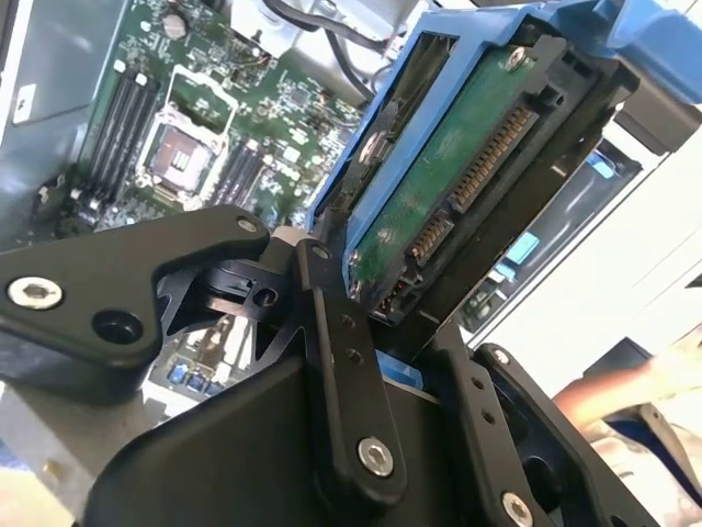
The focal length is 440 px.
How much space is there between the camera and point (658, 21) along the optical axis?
69mm

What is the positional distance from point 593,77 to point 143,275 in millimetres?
92

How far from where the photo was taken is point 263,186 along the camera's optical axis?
47.2cm

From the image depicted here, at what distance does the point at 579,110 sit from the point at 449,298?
0.160ft

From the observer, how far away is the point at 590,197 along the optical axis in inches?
13.35

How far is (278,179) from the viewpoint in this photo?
1.533 feet

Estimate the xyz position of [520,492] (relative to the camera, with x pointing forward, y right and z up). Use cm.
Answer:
(7.4, 3.0, -4.0)

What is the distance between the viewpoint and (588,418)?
2.820ft

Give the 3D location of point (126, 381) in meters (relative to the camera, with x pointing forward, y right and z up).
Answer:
(0.064, -0.033, -0.018)

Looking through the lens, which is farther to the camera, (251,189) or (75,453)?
(251,189)

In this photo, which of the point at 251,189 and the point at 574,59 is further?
the point at 251,189

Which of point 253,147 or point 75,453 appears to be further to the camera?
point 253,147

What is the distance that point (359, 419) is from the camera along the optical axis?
71mm

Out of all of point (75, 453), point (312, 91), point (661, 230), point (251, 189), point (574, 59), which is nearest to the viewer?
point (75, 453)

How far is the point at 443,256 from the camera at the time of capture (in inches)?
4.00

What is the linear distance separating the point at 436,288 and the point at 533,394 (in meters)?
0.04

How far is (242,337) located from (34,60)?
33.4 centimetres

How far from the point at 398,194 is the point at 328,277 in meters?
0.03

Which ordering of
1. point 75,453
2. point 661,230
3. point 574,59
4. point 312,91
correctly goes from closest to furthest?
1. point 75,453
2. point 574,59
3. point 312,91
4. point 661,230

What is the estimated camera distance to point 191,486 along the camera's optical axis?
0.06 metres

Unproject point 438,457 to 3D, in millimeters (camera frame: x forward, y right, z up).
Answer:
(83, 17, -38)

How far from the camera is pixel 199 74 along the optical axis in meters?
0.42

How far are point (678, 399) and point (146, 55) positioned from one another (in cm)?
129.8
